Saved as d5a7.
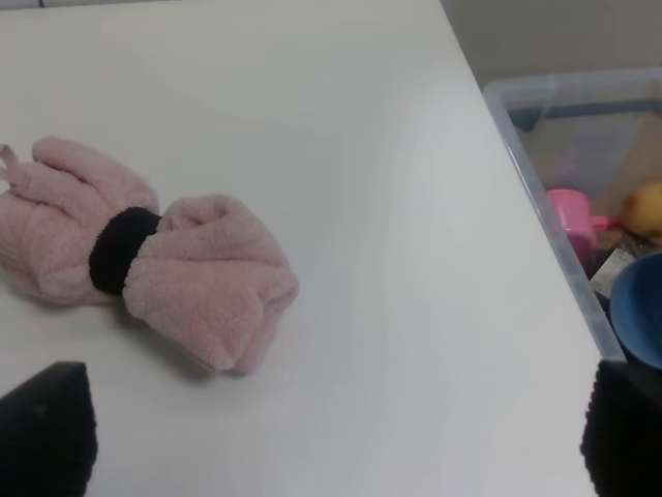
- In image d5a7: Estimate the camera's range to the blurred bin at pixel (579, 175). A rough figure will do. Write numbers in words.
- Seventy-one centimetres.
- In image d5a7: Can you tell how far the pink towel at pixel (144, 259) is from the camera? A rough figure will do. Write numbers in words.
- Thirty-four centimetres.
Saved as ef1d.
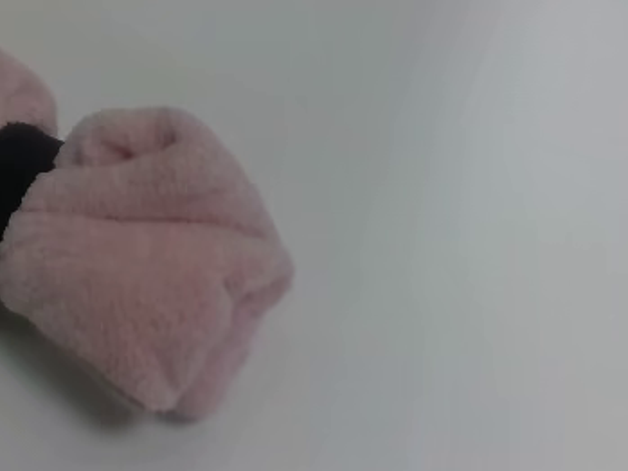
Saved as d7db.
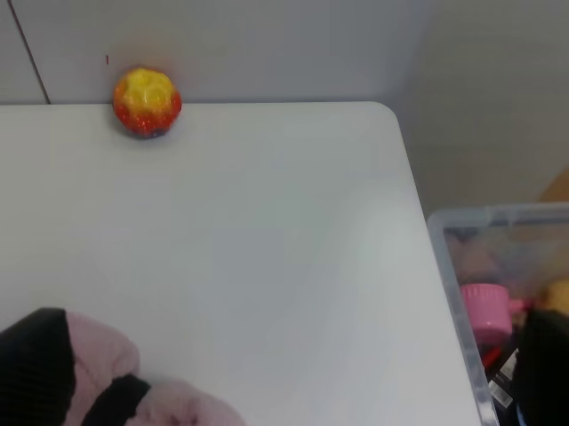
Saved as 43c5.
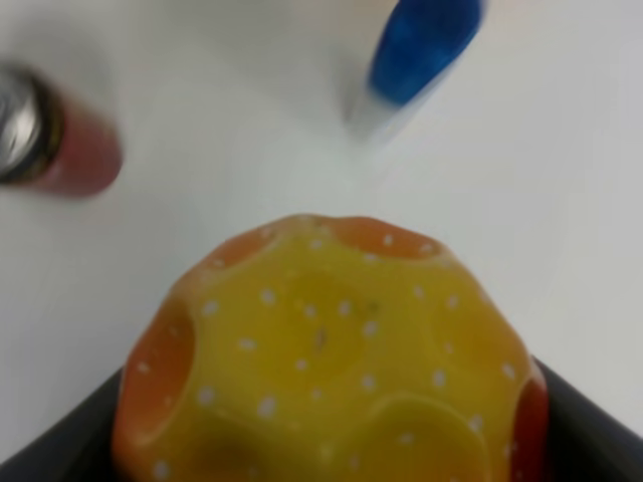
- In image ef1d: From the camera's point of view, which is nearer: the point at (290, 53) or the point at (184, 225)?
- The point at (184, 225).
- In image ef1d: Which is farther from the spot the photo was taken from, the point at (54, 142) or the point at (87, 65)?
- The point at (87, 65).
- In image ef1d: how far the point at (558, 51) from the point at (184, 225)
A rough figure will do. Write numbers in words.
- Twenty-two centimetres.
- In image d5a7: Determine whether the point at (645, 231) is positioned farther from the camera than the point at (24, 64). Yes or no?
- Yes.
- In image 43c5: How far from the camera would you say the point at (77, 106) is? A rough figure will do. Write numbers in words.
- Thirty-one centimetres.
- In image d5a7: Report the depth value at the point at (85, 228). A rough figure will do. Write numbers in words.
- Thirty-six centimetres.
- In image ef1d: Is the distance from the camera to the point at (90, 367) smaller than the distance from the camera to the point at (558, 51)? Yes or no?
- Yes.
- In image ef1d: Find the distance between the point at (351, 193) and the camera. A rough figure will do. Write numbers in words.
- Forty-three centimetres.
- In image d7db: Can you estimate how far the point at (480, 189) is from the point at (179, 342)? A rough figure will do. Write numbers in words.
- Fifty-three centimetres.
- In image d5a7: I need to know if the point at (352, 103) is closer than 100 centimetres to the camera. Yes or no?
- Yes.
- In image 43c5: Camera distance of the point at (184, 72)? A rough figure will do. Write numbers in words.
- Thirty-eight centimetres.
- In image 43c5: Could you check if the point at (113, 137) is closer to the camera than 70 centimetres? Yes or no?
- Yes.
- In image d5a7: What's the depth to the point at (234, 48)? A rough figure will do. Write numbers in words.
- Fifty-seven centimetres.
